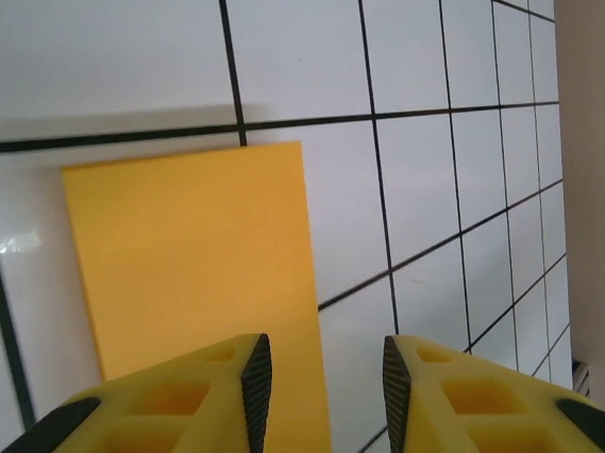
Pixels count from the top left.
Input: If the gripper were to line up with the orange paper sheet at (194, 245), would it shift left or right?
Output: left
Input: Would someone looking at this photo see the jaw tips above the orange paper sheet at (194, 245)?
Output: No.
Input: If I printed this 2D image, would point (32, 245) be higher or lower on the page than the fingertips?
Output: Higher.
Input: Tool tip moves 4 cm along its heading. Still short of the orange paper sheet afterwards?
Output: Yes.
